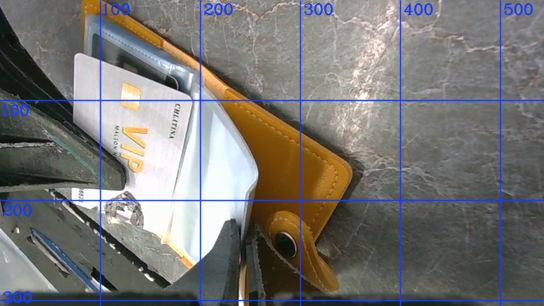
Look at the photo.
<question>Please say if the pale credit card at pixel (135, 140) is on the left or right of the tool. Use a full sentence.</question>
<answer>The pale credit card at pixel (135, 140) lies to the gripper's left.</answer>
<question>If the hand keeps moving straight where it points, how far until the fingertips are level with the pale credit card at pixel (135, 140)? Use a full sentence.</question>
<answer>Moving straight along its axis, the tool tip reaches the level of the pale credit card at pixel (135, 140) after 1.5 inches.</answer>
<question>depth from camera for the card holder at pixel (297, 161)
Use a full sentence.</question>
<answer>Looking through the camera, the card holder at pixel (297, 161) is about 5.1 inches away.</answer>
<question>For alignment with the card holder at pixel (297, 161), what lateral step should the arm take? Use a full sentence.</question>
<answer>To be in line with the card holder at pixel (297, 161), the fingertips should slide 0.8 inches to the right.</answer>
